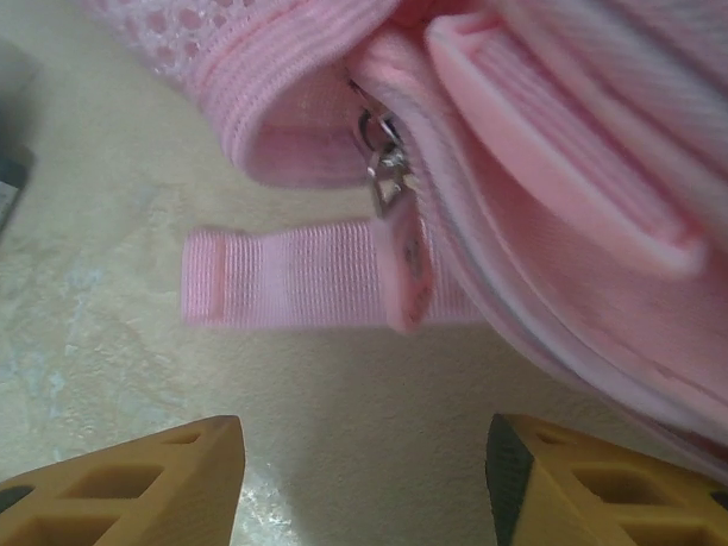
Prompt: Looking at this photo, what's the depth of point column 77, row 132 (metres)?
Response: 0.155 m

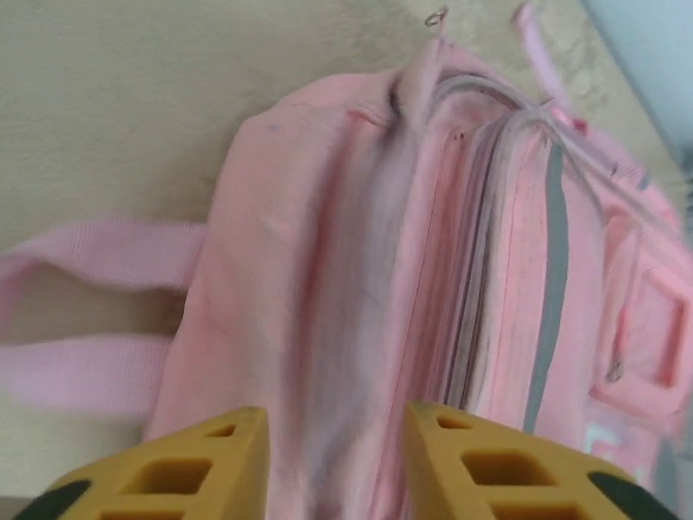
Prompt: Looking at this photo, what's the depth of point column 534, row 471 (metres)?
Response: 0.070 m

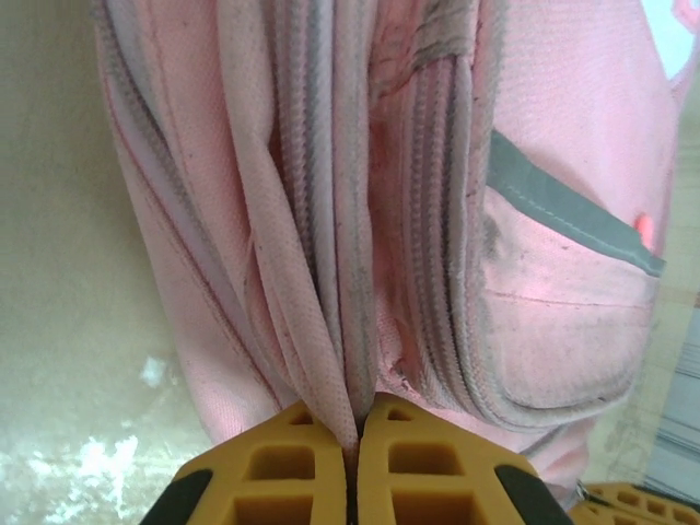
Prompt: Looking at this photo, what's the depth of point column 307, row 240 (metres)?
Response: 0.075 m

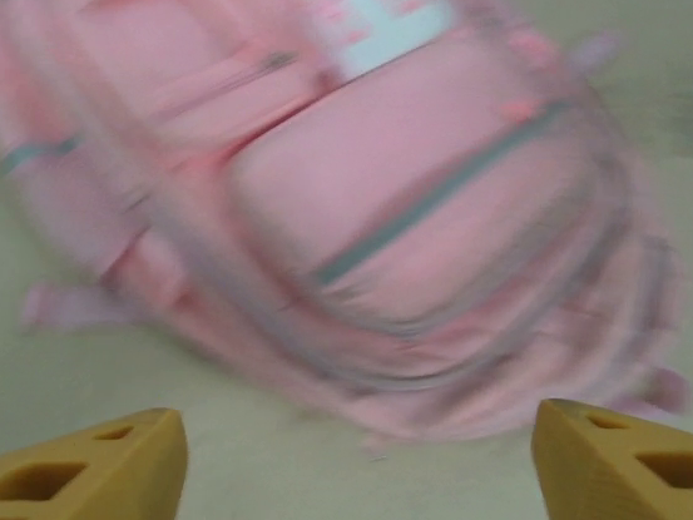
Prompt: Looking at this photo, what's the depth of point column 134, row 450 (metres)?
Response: 0.077 m

